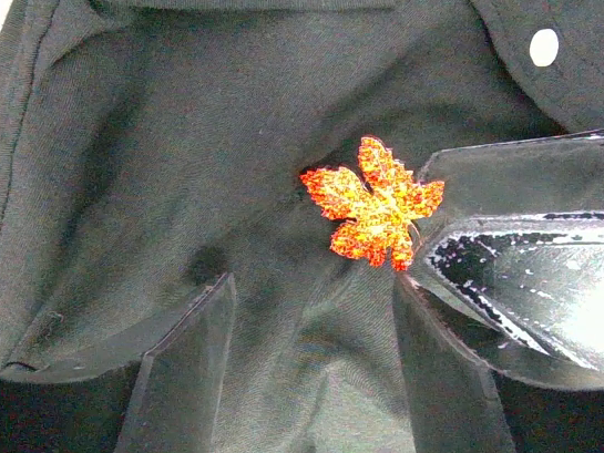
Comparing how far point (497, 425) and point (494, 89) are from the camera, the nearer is point (497, 425).
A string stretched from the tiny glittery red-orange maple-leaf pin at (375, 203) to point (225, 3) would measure 2.9 inches.
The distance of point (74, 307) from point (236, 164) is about 2.8 inches.
